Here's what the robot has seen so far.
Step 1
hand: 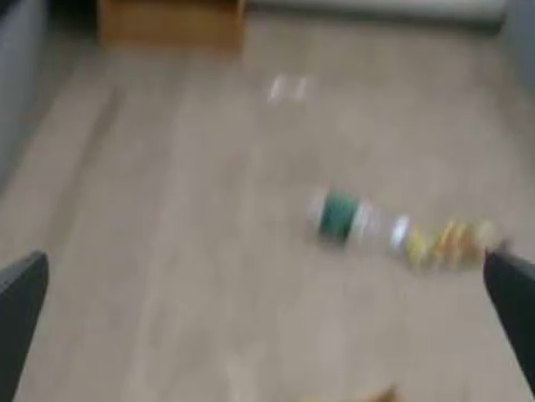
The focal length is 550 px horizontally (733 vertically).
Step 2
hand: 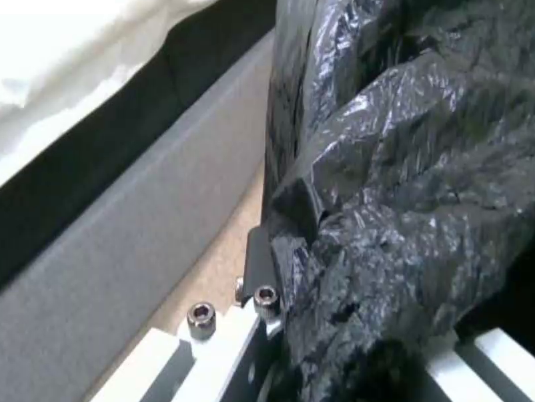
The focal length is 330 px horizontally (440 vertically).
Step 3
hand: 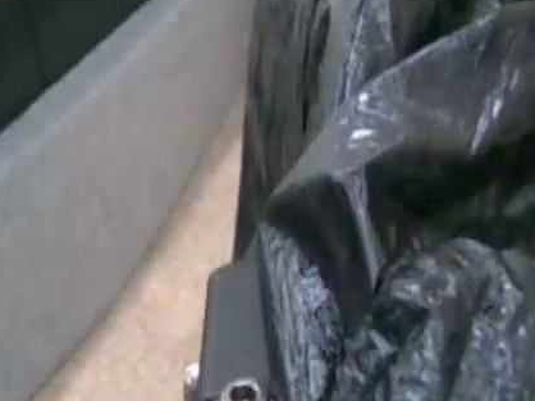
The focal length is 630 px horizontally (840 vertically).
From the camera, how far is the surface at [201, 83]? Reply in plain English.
Along the camera's viewing axis, the surface at [201, 83] is 82 cm out.
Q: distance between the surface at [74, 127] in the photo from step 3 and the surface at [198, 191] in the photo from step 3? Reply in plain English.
The vector from the surface at [74, 127] in the photo from step 3 to the surface at [198, 191] in the photo from step 3 has a length of 23 cm.
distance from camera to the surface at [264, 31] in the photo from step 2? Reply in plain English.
The camera sees the surface at [264, 31] in the photo from step 2 at a depth of 77 cm.
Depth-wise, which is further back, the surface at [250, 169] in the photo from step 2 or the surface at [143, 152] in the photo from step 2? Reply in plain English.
Between the surface at [250, 169] in the photo from step 2 and the surface at [143, 152] in the photo from step 2, the object deeper in the scene is the surface at [250, 169] in the photo from step 2.
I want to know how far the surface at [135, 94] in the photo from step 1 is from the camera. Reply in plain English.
The scene depth at the surface at [135, 94] in the photo from step 1 is 134 cm.
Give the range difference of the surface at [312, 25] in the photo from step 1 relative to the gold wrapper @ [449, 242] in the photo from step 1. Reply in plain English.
The distance from the camera to the surface at [312, 25] in the photo from step 1 exceeds that to the gold wrapper @ [449, 242] in the photo from step 1 by 79 cm.
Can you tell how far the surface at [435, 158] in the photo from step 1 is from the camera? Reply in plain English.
The surface at [435, 158] in the photo from step 1 is at a depth of 127 cm.
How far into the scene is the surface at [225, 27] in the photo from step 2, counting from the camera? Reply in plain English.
The surface at [225, 27] in the photo from step 2 has a depth from the camera of 64 cm.
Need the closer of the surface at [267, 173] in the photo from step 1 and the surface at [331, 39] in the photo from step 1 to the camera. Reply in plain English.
Of the two, the surface at [267, 173] in the photo from step 1 and the surface at [331, 39] in the photo from step 1, the one nearest the camera is the surface at [267, 173] in the photo from step 1.
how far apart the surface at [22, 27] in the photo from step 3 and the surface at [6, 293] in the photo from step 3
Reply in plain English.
The real-world distance between the surface at [22, 27] in the photo from step 3 and the surface at [6, 293] in the photo from step 3 is approximately 17 cm.
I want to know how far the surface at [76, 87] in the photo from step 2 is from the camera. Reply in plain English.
From where the picture was taken, the surface at [76, 87] in the photo from step 2 is about 36 cm away.
